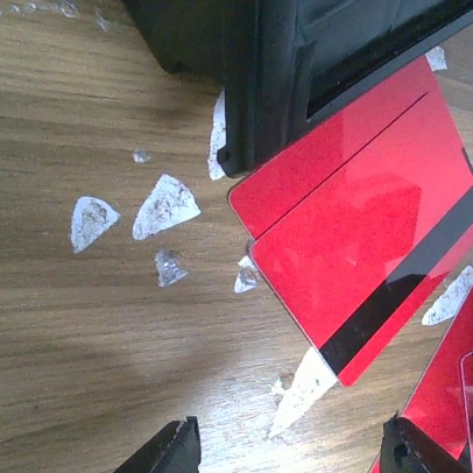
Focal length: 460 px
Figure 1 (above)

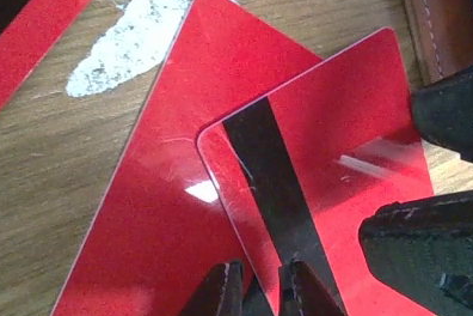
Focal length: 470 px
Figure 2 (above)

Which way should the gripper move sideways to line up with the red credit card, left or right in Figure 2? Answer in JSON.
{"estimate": "right"}
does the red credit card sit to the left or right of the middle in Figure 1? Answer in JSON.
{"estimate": "right"}
